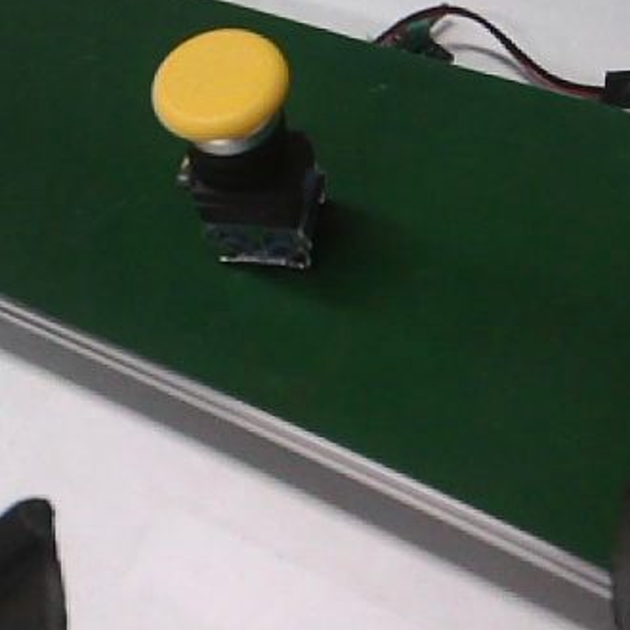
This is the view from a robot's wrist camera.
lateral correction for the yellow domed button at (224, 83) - Left
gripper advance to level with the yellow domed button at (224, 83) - 14.7 cm
